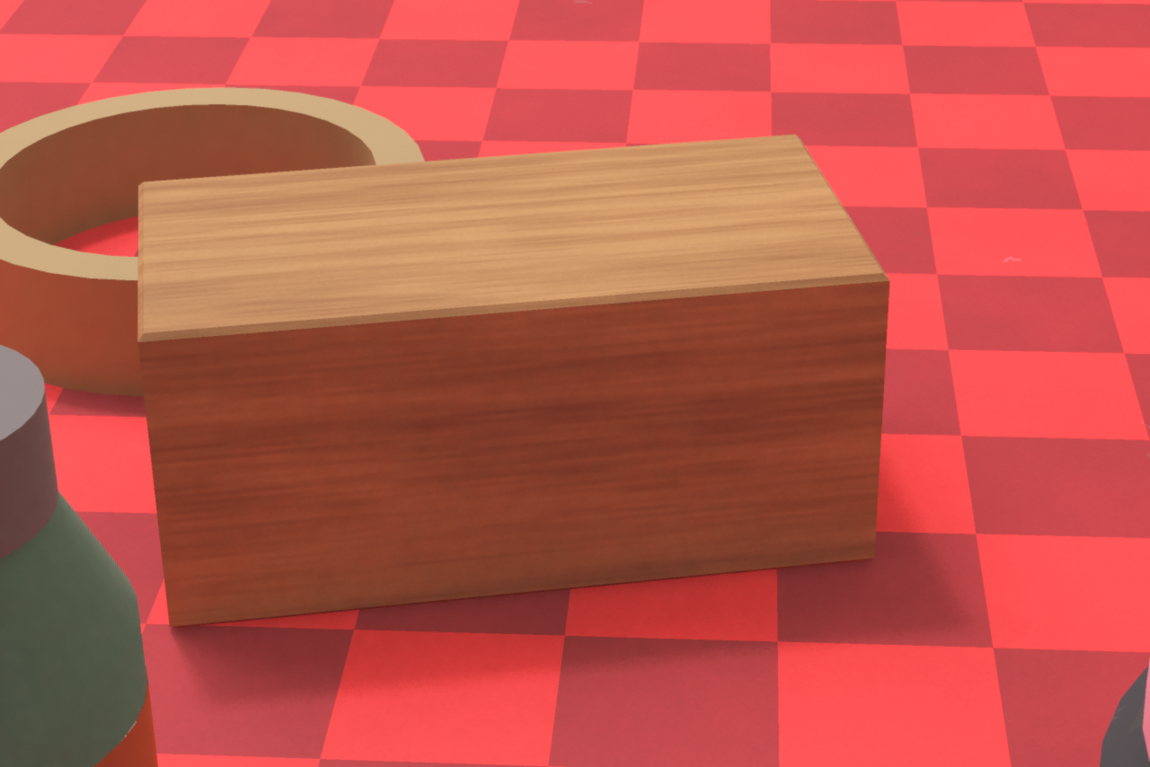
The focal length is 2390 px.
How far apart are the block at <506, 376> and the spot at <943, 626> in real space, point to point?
7.9 centimeters
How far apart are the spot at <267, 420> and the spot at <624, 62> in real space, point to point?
25.5 centimeters
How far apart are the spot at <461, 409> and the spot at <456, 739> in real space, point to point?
5.1 centimeters
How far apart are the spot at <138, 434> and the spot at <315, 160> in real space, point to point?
9.6 centimeters
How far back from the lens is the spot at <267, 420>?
36.2 centimeters
